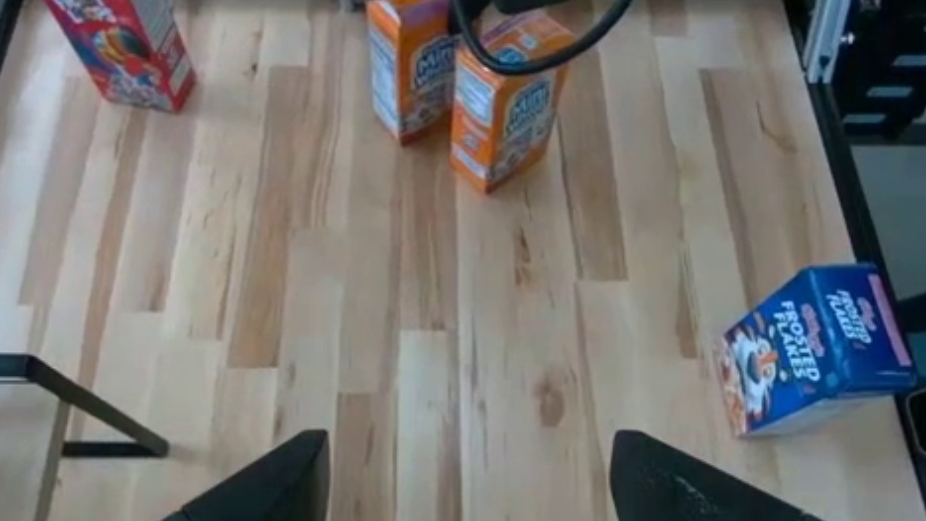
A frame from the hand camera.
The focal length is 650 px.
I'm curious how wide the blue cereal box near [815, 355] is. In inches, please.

3.1 inches

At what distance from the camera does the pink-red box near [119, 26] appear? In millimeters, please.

482 millimeters

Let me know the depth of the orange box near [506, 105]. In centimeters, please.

44.2 centimeters

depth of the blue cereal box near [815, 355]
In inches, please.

14.3 inches

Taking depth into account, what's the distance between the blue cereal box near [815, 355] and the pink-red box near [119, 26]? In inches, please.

20.8 inches

